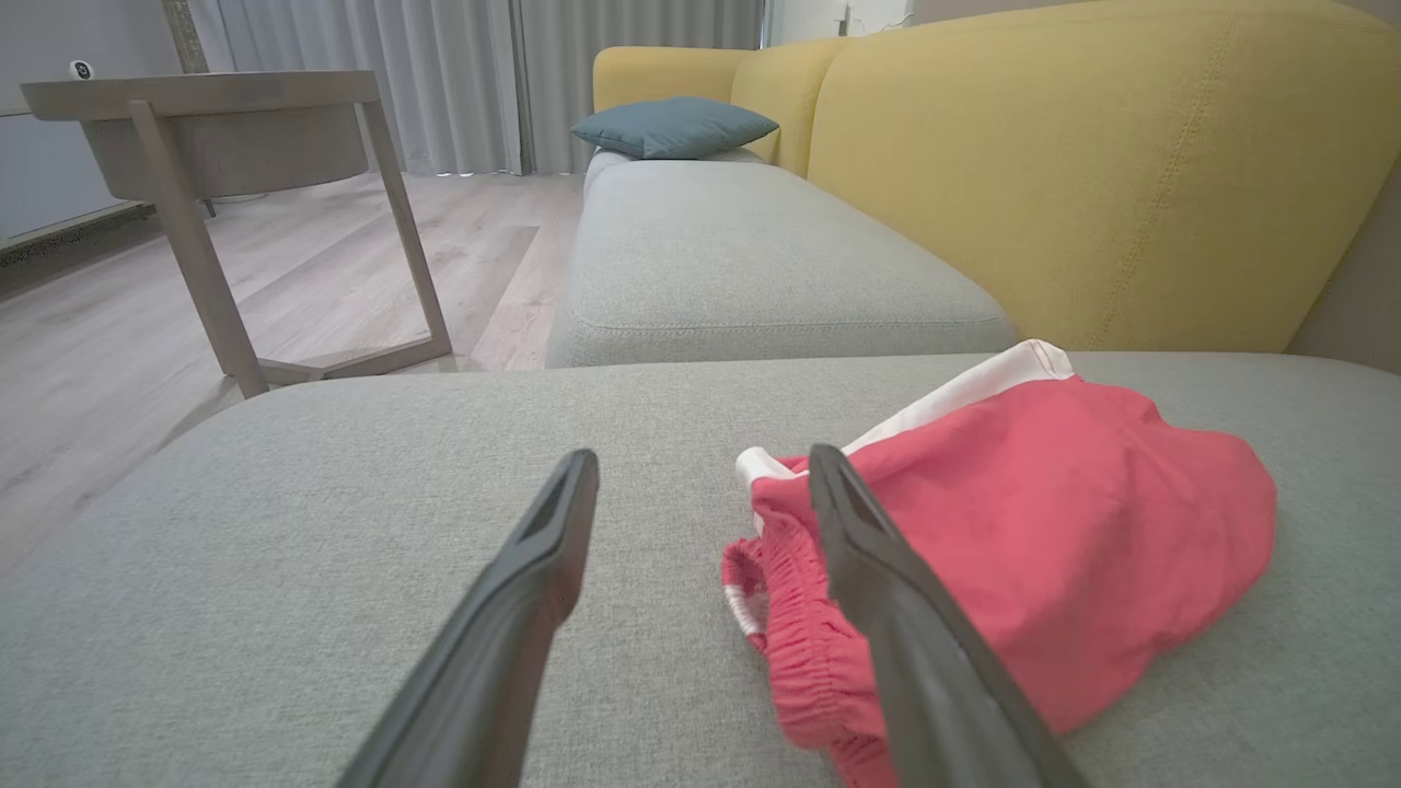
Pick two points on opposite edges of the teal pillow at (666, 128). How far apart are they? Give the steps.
Real size ≈ 64.5 cm
Endpoints: (572, 128), (777, 128)
Size in pixels = 777 − 572 = 205 px
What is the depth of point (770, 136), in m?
1.752
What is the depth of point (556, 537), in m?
0.080
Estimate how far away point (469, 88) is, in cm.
308.3
